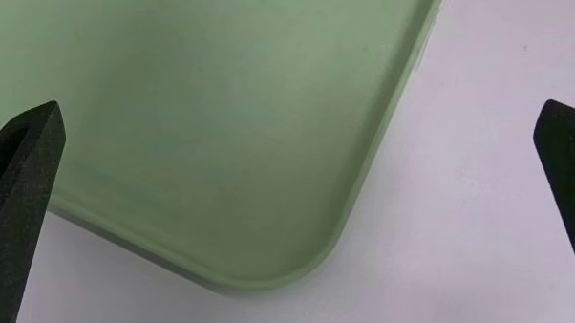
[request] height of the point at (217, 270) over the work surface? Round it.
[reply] Around 0 centimeters.
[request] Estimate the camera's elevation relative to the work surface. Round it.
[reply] Around 23 centimeters.
